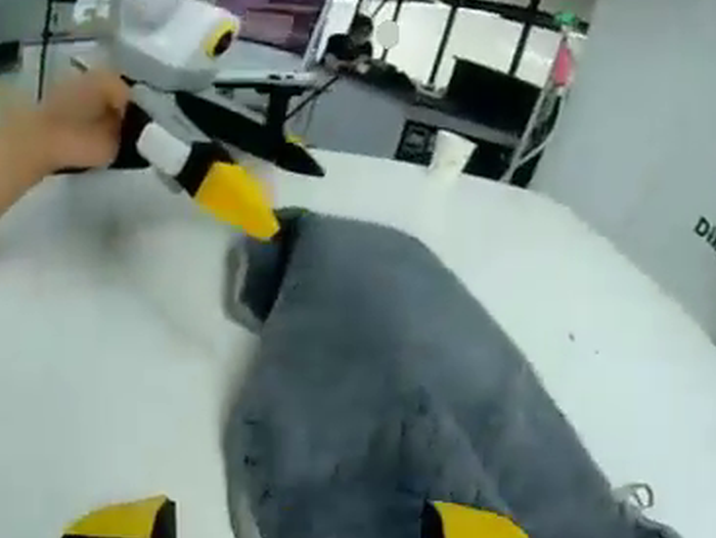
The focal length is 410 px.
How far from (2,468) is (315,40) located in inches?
20.46

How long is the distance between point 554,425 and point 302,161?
29.1 cm

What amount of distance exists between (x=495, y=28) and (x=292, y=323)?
4.297 meters

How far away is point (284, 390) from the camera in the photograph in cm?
21.3

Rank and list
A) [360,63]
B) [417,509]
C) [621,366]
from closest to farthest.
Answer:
[417,509], [621,366], [360,63]

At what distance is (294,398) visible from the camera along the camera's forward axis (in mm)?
213

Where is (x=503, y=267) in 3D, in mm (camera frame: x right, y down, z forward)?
(181, -6, 494)

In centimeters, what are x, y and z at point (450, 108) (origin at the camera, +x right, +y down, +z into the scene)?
(62.1, -102.9, 249.0)

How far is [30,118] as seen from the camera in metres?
0.207

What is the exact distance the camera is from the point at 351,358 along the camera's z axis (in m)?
0.251

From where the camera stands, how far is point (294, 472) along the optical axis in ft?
0.580

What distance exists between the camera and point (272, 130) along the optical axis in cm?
32.3

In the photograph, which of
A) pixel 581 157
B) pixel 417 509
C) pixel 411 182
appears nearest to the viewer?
pixel 417 509

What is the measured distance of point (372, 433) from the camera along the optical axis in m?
0.213

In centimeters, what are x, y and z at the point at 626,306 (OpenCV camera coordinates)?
(44.1, 4.4, 57.0)

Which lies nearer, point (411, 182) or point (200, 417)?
point (200, 417)

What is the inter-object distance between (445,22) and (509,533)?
491.7 centimetres

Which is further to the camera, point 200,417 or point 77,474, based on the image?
point 200,417

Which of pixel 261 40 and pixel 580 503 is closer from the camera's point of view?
pixel 580 503

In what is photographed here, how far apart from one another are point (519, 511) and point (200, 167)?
10.23 inches

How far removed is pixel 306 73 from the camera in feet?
1.583

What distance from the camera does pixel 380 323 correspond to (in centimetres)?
29.7

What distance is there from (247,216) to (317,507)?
14.8cm
